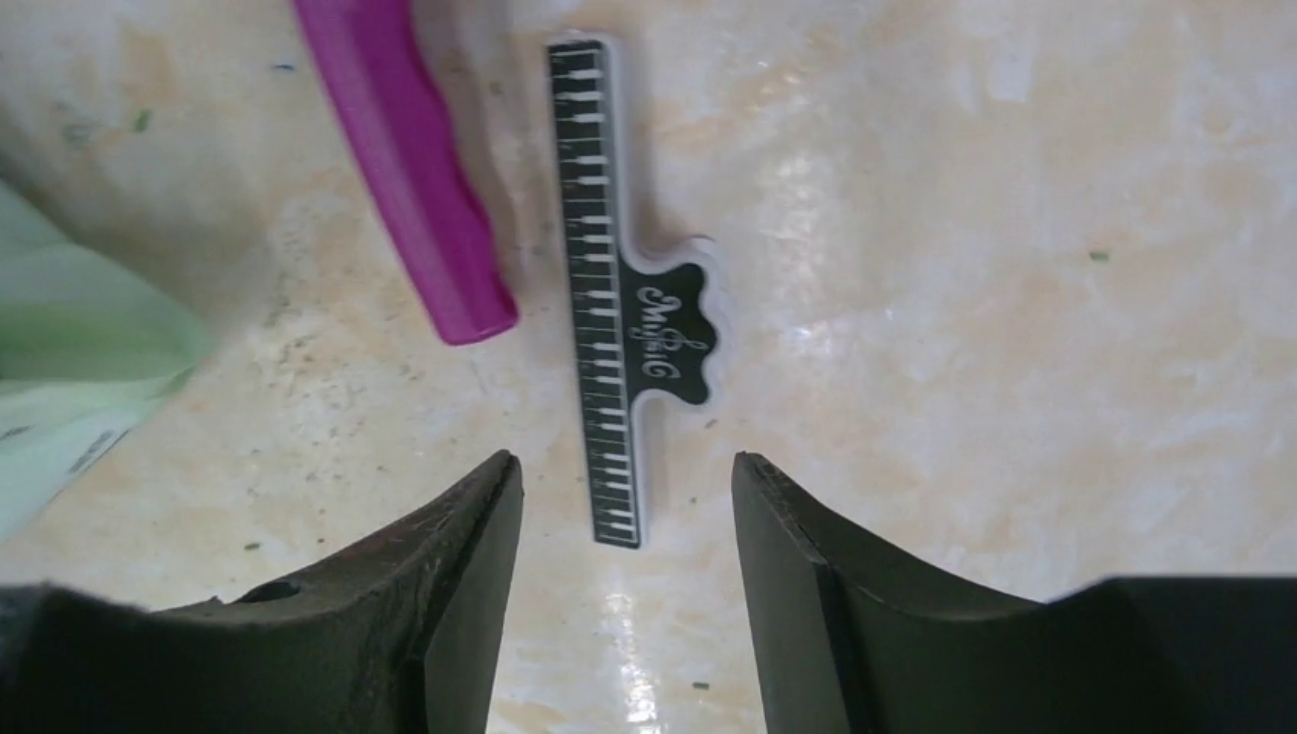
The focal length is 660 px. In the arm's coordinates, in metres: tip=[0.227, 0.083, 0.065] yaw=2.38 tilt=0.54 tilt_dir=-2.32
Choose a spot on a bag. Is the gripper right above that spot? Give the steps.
Bag: pixel (101, 343)
Where the gripper would land: (634, 398)
Error right in the image ≈ -0.125 m
Error up in the image ≈ 0.023 m
Image right, in the arm's axes = (cos(yaw), sin(yaw)) = (cos(2.38), sin(2.38)) = (-0.724, 0.690)
Image up, in the arm's axes = (-sin(yaw), cos(yaw)) = (-0.690, -0.724)
Move = error right × image right + error up × image up = -0.125 × (-0.724, 0.690) + 0.023 × (-0.690, -0.724) = (0.075, -0.103) m
Target = tip + move = (0.227, 0.083) + (0.075, -0.103) = (0.302, -0.020) m
Length of the move = √(0.075² + (-0.103)²) = 0.127 m
Lined up (within 0.02 m)? 0.127 ≥ 0.02, so no
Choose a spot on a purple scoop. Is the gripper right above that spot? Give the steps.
Purple scoop: pixel (389, 103)
Where the gripper would land: (634, 398)
Error right in the image ≈ -0.053 m
Error up in the image ≈ 0.077 m
Image right, in the arm's axes = (cos(yaw), sin(yaw)) = (cos(2.38), sin(2.38)) = (-0.724, 0.690)
Image up, in the arm's axes = (-sin(yaw), cos(yaw)) = (-0.690, -0.724)
Move = error right × image right + error up × image up = -0.053 × (-0.724, 0.690) + 0.077 × (-0.690, -0.724) = (-0.015, -0.092) m
Target = tip + move = (0.227, 0.083) + (-0.015, -0.092) = (0.212, -0.009) m
Length of the move = √((-0.015)² + (-0.092)²) = 0.093 m
Lined up (within 0.02 m)? 0.093 ≥ 0.02, so no
